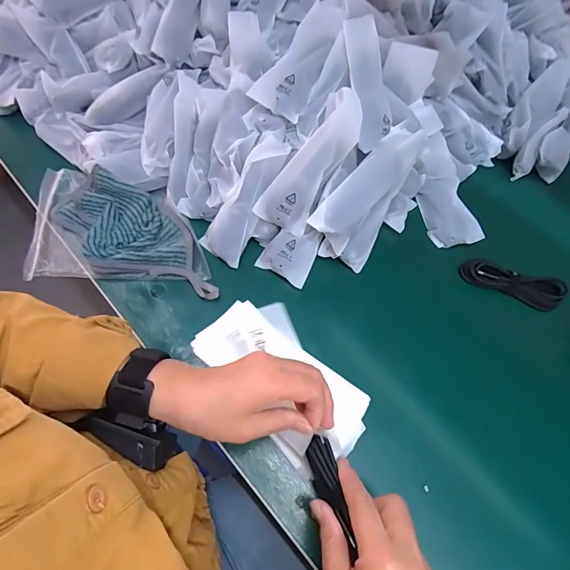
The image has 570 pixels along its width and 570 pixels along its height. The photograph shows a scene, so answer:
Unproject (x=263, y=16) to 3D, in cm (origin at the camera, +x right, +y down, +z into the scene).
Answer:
(-2.7, -33.2, 46.5)

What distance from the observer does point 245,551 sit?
1.299 feet

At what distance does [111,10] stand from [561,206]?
2.155 ft

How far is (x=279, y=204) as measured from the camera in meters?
0.413

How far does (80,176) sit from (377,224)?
37.6 centimetres

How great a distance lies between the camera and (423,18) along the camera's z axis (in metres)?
0.510

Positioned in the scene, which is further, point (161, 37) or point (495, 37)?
point (495, 37)

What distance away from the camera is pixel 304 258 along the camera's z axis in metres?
0.426

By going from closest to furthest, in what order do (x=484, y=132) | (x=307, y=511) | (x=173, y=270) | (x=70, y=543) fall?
1. (x=70, y=543)
2. (x=307, y=511)
3. (x=173, y=270)
4. (x=484, y=132)

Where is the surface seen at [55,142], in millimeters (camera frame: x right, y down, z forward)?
(-294, -183, 482)

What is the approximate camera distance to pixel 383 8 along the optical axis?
0.485 meters

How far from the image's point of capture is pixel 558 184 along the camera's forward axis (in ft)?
1.714

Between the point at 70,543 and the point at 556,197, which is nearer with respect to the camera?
the point at 70,543

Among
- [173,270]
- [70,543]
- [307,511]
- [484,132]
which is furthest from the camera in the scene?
[484,132]

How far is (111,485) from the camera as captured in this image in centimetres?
21.2

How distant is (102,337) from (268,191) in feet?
0.748

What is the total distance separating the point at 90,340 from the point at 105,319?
0.032 metres

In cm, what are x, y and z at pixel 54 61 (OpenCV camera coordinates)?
(-32.0, -30.9, 52.1)

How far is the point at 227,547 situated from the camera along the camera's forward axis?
0.390 metres

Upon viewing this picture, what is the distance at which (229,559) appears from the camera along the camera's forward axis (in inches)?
15.09

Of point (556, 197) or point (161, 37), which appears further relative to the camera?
point (556, 197)

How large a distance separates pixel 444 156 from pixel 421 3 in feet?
0.689

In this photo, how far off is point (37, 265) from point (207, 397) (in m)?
0.277
